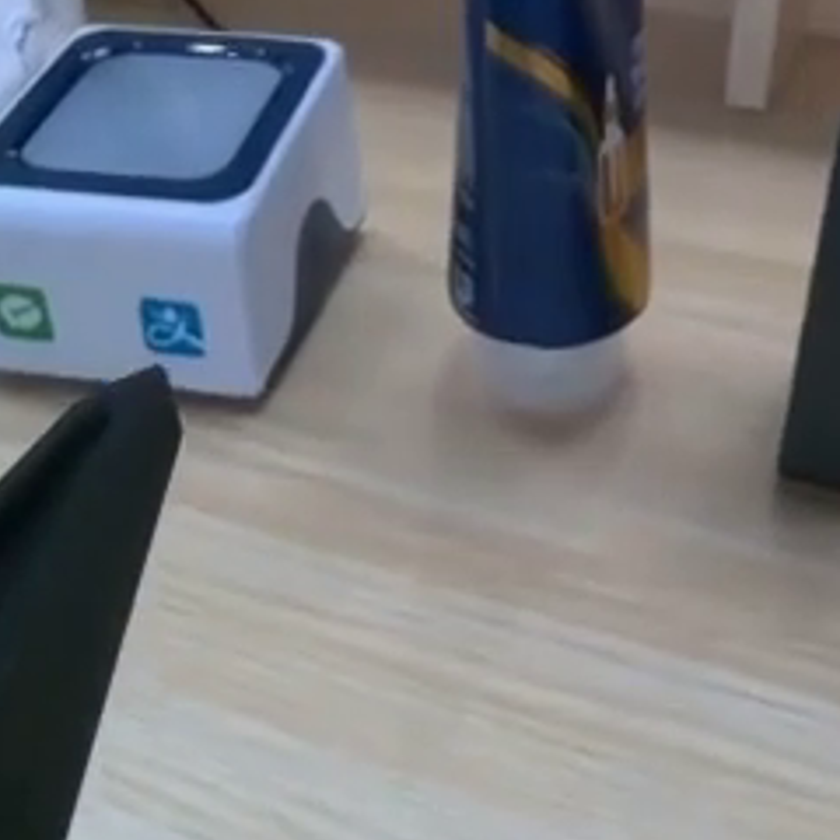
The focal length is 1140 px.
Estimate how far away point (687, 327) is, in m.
0.369
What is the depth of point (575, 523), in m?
0.305
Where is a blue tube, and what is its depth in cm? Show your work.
Pixel: (554, 148)
Edge pixels: (460, 113), (642, 113)
Apparent span = 642 - 460 = 182 px
Actual span ~ 4.6 cm
Depth = focal length * actual span / apparent span = 1140 * 4.6 / 182 = 28.8 cm
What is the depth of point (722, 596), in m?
0.287
